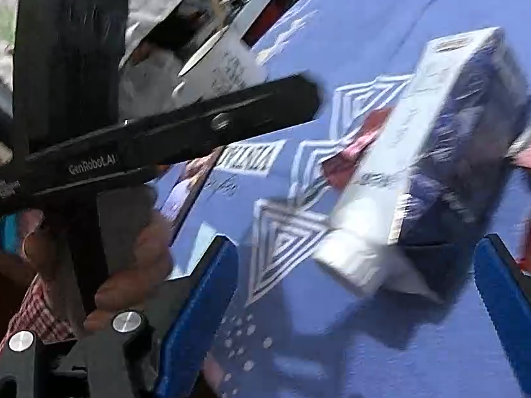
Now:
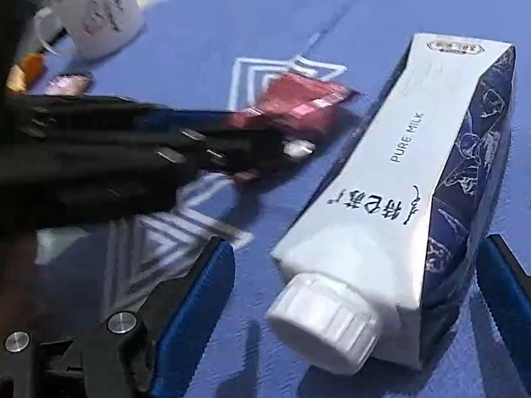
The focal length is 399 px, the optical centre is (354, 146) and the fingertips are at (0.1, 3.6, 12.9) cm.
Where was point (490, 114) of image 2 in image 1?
[468, 94]
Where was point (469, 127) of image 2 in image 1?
[447, 109]
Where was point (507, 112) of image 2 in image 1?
[499, 87]
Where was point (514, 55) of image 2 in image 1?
[500, 36]
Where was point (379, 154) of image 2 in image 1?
[384, 144]
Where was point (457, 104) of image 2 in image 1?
[440, 94]
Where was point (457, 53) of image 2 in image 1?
[452, 50]
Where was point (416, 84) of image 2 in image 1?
[416, 85]
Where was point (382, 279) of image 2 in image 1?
[378, 228]
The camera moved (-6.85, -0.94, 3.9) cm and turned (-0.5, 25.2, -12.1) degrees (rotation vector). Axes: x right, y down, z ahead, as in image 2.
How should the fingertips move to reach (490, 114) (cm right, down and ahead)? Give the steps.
Same point in image 1: (468, 94)
Lens distortion: small
Without the rotation = (468, 94) rotated by (0.5, -25.2, 12.1) degrees = (299, 98)
Parallax in x = 299 - 490 = -191 px
Pixels from centre = 299 - 354 = -55 px
Depth = (focal length · move right - pixels from centre · move ahead) / parallax = (399 · (-6.85) - (-55) · 3.9) / (-191) = (-2733.15 - (-214.5)) / (-191) = -2518.65 / (-191) = 13.2 cm
Right of the camera ≈ 4.7 cm
Down from the camera ≈ -1.1 cm
Offset = (right, down, depth) - fingertips = (4.7, -1.1, 13.2) - (0.1, 3.6, 12.9) = (4.6, -4.7, 0.3) cm
If I closed now, would that point be between the fingertips? no
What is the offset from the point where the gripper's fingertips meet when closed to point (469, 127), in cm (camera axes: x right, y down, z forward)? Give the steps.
Same point in image 1: (447, 109)
Lens distortion: small
Without the rotation = (447, 109) rotated by (0.5, -25.2, 12.1) degrees = (276, 107)
Parallax in x = 276 - 469 = -193 px
Pixels from centre = 276 - 354 = -78 px
Depth = (focal length · move right - pixels from centre · move ahead) / parallax = (399 · (-6.85) - (-78) · 3.9) / (-193) = (-2733.15 - (-304.2)) / (-193) = -2428.95 / (-193) = 12.6 cm
Right of the camera = (x - centre x) · depth / focal length = (469 - 354) · 12.6 / 399 = 3.6 cm
Down from the camera = (y - centre y) · depth / focal length = (127 - 146) · 12.6 / 399 = -0.6 cm
Offset = (right, down, depth) - fingertips = (3.6, -0.6, 12.6) - (0.1, 3.6, 12.9) = (3.5, -4.2, -0.3) cm
If I closed now, would that point be between the fingertips? no
